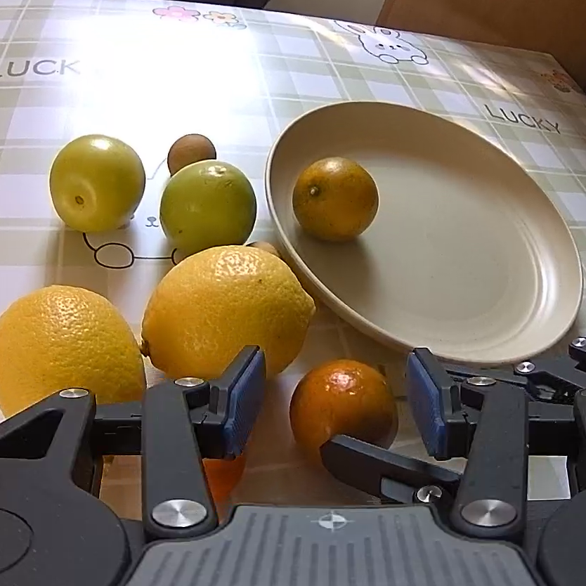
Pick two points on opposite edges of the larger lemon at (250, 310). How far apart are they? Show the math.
Physical size ≈ 6.3 cm
Opposite edges: (144, 315), (314, 307)
Apparent size = √((314 - 144)² + (315 - 307)²) = 170 px
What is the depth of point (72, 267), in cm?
21.7
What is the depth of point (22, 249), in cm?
21.3
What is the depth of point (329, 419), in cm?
17.6
